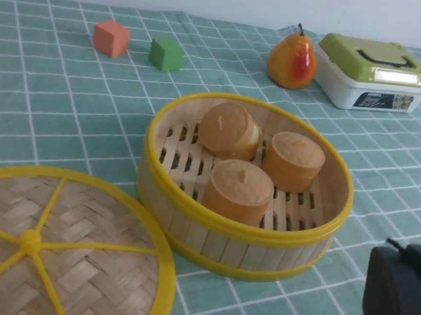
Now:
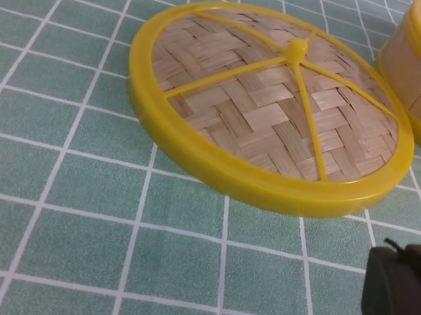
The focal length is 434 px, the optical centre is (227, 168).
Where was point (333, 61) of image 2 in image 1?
[81, 220]
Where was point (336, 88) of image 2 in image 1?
[86, 257]
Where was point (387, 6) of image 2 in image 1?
[147, 95]
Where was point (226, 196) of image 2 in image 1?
out of view
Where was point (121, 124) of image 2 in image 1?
out of view
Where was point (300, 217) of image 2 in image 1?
out of view
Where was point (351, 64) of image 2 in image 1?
[103, 210]
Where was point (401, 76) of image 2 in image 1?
[154, 204]
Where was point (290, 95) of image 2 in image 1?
[35, 293]
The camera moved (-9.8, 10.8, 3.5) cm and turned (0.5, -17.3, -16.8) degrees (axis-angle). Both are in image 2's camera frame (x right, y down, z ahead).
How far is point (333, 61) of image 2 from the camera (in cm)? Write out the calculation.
Same point in image 1: (81, 220)
Lens distortion: small
Corrected for the turn = (81, 220) rotated by (-0.5, 17.3, 16.8) degrees = (207, 197)
Disparity in y = 197 - 61 = 136 px
Pixels from centre = 197 - 168 = 29 px
Depth = (focal length * move down - pixels from centre * move ahead) / disparity = (434 * 10.8 - 29 * 3.5) / 136 = (4687.2 - 101.5) / 136 = 4585.7 / 136 = 33.7 cm
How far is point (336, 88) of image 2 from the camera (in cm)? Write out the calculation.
Same point in image 1: (86, 257)
Lens distortion: small
Corrected for the turn = (86, 257) rotated by (-0.5, 17.3, 16.8) degrees = (201, 232)
Disparity in y = 232 - 88 = 144 px
Pixels from centre = 232 - 168 = 64 px
Depth = (focal length * move down - pixels from centre * move ahead) / disparity = (434 * 10.8 - 64 * 3.5) / 144 = (4687.2 - 224) / 144 = 4463.2 / 144 = 31.0 cm
